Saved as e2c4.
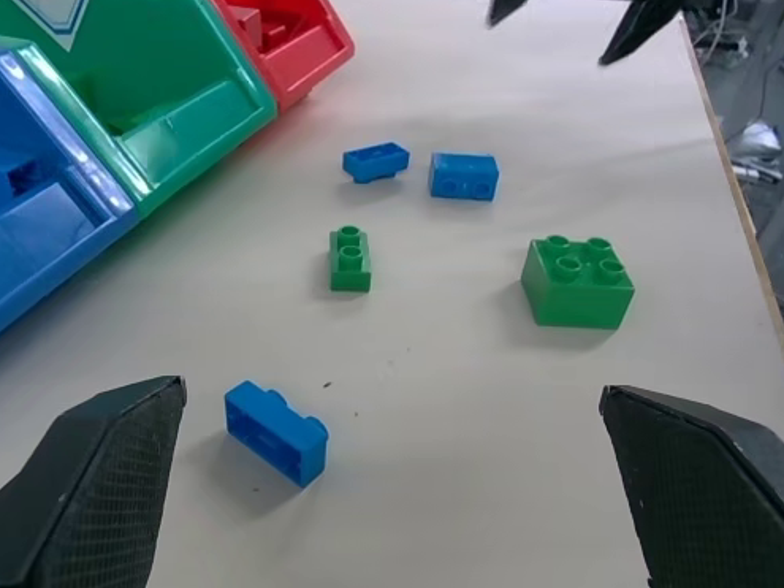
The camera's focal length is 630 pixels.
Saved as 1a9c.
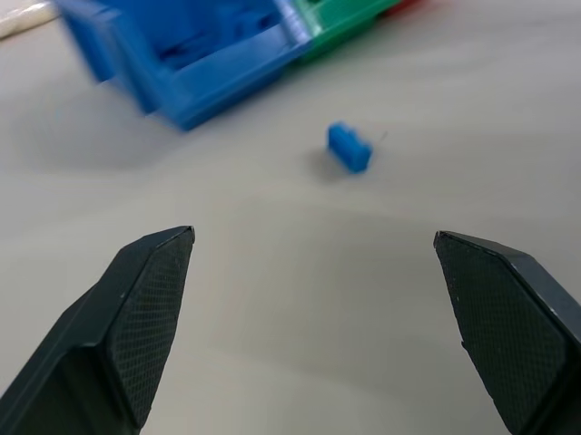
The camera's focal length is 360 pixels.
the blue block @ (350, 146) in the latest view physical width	0.7 in
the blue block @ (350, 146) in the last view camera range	7.7 in
